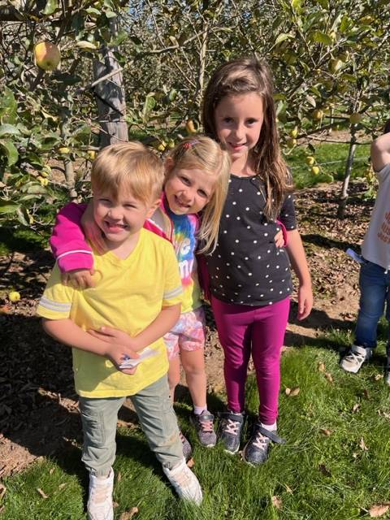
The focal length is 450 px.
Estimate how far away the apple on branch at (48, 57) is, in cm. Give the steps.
Opposite edges: (47, 41), (47, 71)
Real size ≈ 11.7 cm
Size in pixels = 71 − 41 = 30 px
Depth = focal length × real size / size in pixels = 450 × 11.7 / 30 = 175.5 cm
